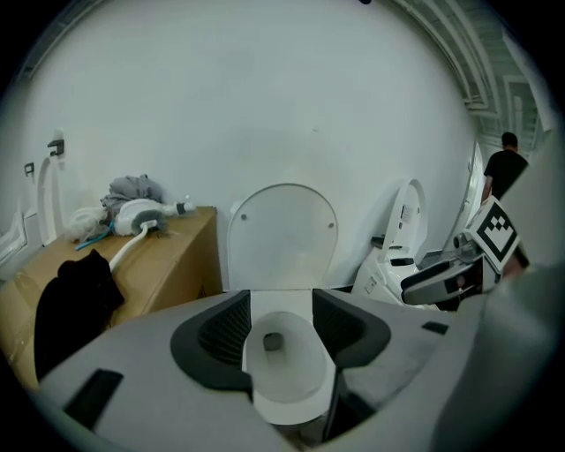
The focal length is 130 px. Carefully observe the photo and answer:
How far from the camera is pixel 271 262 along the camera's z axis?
17.14 inches

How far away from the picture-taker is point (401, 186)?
2.296 ft

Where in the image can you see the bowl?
(278, 357)

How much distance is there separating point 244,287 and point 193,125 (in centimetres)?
65.9

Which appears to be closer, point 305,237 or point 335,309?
point 335,309

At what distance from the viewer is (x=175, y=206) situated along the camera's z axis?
42.2 centimetres

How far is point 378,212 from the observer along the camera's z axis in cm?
74.6

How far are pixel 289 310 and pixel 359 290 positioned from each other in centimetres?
65.0

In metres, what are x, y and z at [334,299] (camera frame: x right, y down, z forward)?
(0.031, 0.044, 0.071)

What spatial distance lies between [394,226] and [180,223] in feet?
3.342

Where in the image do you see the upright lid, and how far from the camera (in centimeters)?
(282, 234), 40.7 centimeters

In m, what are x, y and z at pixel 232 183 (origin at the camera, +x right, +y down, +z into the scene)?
(-0.207, -0.179, 0.529)

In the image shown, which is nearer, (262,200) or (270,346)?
(262,200)

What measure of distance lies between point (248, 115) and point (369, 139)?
0.591m

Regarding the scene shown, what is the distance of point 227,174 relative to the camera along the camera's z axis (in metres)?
0.510

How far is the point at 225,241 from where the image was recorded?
0.634m

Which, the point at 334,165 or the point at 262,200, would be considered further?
the point at 334,165

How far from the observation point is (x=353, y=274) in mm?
965

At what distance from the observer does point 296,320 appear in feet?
1.523
